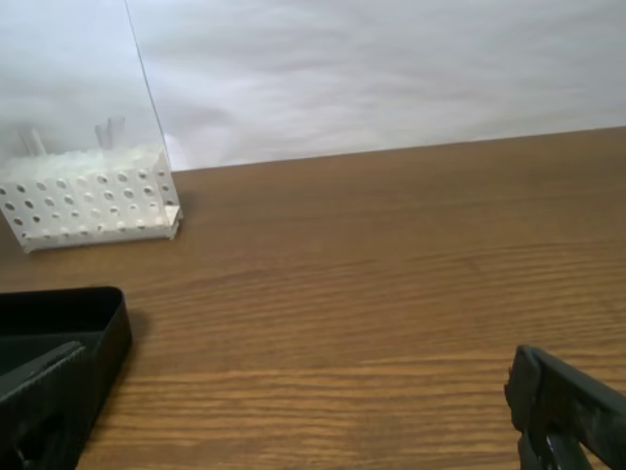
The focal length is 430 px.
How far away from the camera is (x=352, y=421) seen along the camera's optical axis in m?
0.269

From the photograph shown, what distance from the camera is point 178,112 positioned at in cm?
59.1

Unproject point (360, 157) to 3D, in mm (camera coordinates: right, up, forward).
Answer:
(67, 110, 612)

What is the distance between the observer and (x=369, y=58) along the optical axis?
55.3 centimetres

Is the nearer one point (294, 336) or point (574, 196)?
point (294, 336)

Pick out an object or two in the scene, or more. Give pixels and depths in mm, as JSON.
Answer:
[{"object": "rack", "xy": [88, 197], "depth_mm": 448}, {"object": "tray", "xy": [16, 313], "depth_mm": 352}]

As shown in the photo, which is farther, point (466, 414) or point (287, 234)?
point (287, 234)

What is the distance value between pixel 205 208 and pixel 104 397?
0.274 metres

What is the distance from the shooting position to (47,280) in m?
0.432

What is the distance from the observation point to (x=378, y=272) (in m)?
0.393

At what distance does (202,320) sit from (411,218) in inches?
9.52

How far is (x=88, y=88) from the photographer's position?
0.570 metres

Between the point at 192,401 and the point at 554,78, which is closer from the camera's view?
the point at 192,401

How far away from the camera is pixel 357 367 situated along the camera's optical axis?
0.999ft

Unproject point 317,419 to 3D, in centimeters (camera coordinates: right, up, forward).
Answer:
(0.3, -11.8, 27.2)

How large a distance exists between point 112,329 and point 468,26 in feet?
1.719

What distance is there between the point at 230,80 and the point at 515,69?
0.375 metres

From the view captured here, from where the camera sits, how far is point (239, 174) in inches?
23.68
